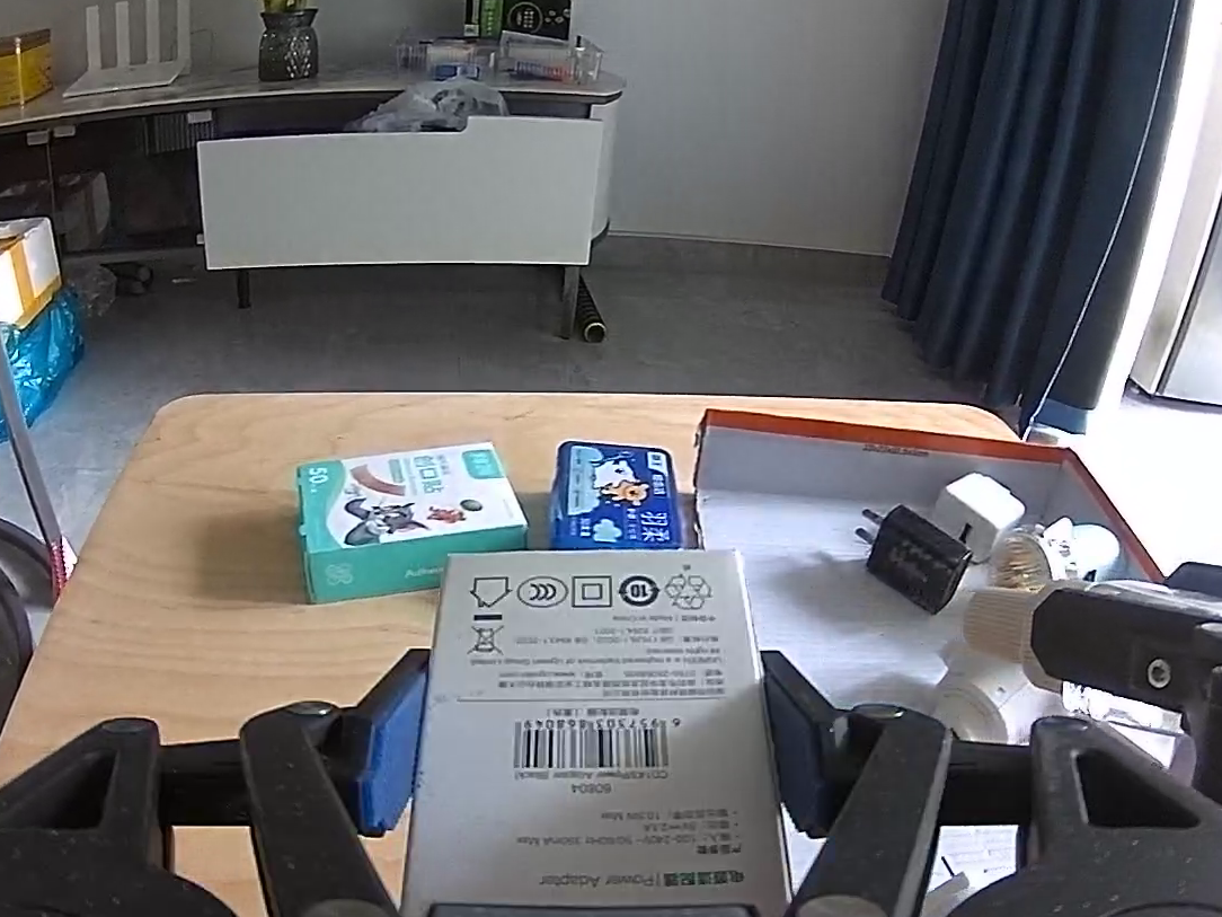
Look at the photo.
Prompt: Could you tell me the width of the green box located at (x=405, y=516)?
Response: Maybe 9.7 centimeters.

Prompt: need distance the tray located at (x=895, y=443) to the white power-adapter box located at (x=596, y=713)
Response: I get 35.1 centimeters.

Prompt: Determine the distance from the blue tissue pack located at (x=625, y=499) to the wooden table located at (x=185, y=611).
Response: My estimate is 20.5 centimeters.

